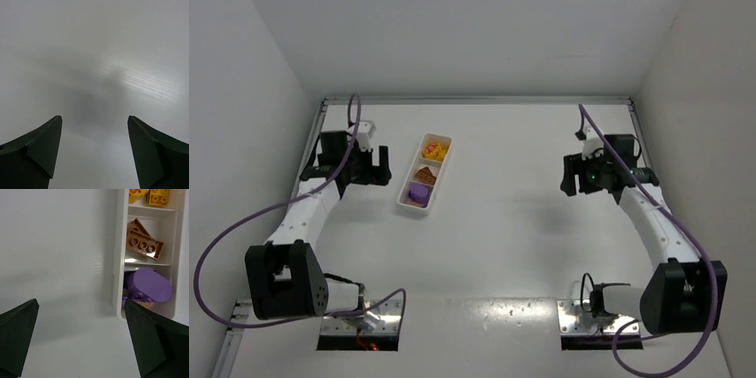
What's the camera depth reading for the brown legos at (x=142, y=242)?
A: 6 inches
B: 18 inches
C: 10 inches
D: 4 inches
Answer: C
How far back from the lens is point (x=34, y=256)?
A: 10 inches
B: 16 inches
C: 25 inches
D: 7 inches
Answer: A
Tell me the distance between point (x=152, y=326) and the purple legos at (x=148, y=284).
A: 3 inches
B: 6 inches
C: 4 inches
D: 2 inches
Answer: B
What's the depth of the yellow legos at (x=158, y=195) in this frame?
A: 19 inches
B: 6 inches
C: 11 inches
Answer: C
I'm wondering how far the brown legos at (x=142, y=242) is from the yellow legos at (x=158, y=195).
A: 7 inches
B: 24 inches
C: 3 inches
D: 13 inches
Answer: C
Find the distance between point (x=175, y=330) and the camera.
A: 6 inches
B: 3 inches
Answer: B
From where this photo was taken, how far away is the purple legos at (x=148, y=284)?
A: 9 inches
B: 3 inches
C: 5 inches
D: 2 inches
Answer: A
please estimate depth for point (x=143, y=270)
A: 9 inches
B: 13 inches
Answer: A
